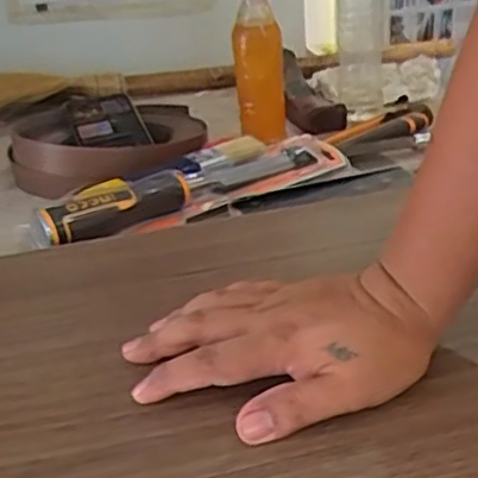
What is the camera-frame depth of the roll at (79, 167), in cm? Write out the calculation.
Edges: (12, 174), (205, 122)
Physical size across the line of sight ~ 22.4 cm
Size in the image = sqrt((205 - 12)**2 + (174 - 122)**2) = 200 px
Focal length ~ 730 px
Depth = focal length * physical size / size in the image = 730 * 22.4 / 200 = 81.8 cm
